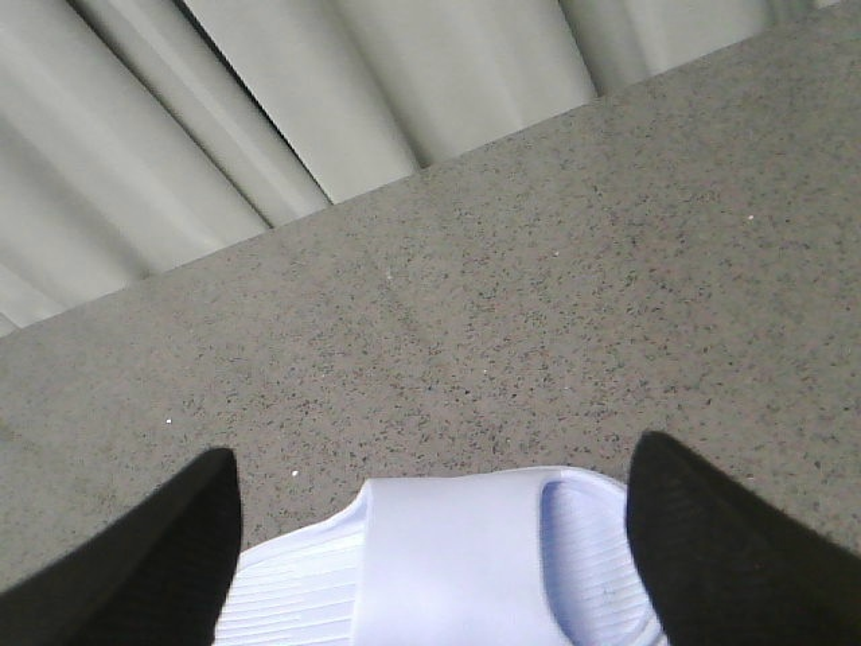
gripper lateral delta to the slipper @ <509, 557>:
3.1 cm to the right
camera-to-slipper @ <509, 557> distance:
26.4 cm
the slipper @ <509, 557> above/below tool axis (wrist cam):
11.5 cm down
